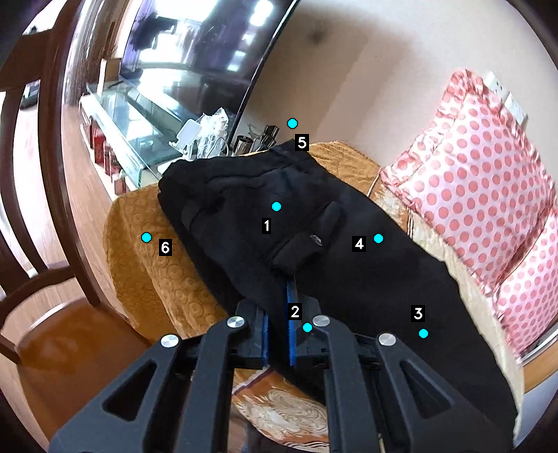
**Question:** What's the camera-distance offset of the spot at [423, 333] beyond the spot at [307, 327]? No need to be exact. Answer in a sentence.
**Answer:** It's 7 cm farther away.

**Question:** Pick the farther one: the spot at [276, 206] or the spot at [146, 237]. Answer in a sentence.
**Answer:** The farther one is the spot at [276, 206].

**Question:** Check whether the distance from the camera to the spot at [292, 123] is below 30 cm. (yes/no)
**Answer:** No

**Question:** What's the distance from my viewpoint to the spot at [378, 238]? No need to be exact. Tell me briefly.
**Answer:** Depth: 19 cm.

